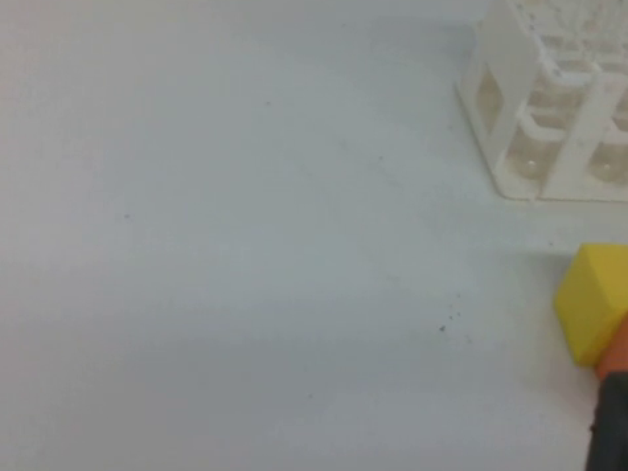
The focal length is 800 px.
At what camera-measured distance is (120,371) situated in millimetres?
278

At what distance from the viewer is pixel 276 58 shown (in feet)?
1.51

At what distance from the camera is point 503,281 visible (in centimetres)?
33.1

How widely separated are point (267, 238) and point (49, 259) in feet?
0.28

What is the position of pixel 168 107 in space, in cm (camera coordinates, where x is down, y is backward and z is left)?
(-6.5, -40.8, 7.3)

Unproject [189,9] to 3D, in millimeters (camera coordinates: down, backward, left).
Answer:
(-138, -495, 76)

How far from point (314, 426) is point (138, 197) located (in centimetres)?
13.8

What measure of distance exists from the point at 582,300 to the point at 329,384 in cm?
10.2

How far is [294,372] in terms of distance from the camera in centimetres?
28.3

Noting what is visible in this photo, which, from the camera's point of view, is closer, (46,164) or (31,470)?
(31,470)

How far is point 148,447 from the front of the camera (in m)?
0.26

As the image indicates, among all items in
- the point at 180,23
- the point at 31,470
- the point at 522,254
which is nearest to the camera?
the point at 31,470

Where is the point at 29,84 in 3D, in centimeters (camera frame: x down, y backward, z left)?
(-7.6, -41.0, 14.2)

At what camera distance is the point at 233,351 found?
0.29 metres

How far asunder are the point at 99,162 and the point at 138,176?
20mm

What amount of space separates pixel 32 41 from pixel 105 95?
0.219ft

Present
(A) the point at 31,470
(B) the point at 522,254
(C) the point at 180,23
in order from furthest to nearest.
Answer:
(C) the point at 180,23 → (B) the point at 522,254 → (A) the point at 31,470

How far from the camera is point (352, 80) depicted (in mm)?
452

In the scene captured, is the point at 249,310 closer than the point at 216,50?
Yes

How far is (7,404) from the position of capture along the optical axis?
0.866ft

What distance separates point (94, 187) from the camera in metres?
0.35

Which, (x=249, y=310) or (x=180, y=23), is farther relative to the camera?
(x=180, y=23)
